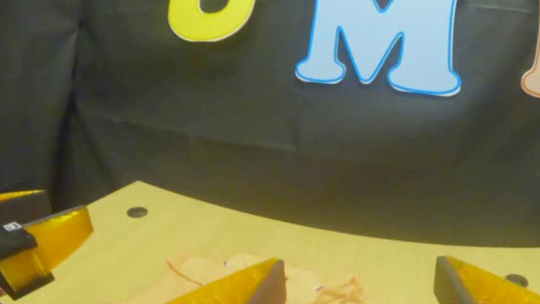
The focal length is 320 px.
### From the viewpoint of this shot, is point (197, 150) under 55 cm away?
Nope

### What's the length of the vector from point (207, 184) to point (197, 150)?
10 cm

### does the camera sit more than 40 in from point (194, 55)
Nope

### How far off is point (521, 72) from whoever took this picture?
43 cm

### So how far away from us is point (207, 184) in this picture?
80 cm

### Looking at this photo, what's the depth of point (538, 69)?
40 cm

